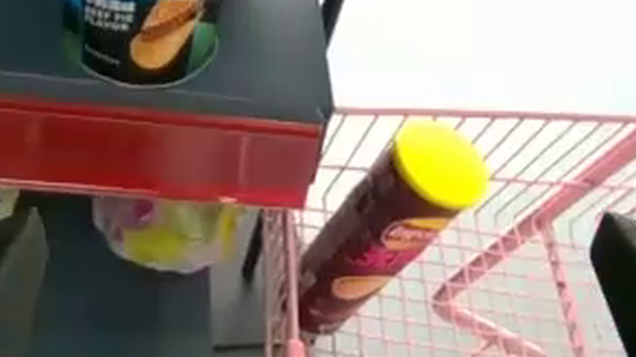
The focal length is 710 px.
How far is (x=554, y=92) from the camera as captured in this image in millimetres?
2059

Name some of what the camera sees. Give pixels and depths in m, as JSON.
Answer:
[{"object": "yellow lid", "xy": [441, 164], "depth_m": 0.456}]

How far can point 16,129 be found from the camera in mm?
268

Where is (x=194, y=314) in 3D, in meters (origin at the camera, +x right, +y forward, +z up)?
(-0.119, 0.665, -0.130)

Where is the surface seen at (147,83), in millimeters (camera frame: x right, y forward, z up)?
(-66, 274, 36)

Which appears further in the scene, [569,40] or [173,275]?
[569,40]

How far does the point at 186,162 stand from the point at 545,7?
7.197 ft

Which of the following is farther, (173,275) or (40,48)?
(173,275)

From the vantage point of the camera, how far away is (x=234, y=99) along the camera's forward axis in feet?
0.920

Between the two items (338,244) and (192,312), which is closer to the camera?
(338,244)

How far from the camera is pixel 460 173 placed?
45.6cm

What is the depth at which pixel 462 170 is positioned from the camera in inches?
18.00

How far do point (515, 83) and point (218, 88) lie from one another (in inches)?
73.10

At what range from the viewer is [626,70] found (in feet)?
7.249

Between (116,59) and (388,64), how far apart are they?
5.664ft

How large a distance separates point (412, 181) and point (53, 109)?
0.237m

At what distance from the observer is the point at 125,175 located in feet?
0.940

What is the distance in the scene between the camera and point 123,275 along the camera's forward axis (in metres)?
0.670
